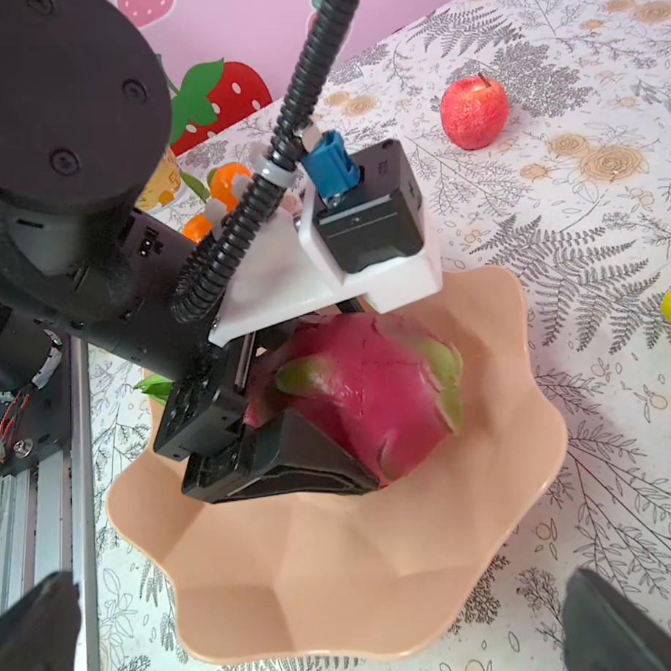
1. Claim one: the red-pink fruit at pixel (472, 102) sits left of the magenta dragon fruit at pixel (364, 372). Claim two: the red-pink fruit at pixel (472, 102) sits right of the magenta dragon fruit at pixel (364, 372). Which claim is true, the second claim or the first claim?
The second claim
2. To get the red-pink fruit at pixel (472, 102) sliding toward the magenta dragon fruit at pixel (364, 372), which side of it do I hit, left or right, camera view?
Right
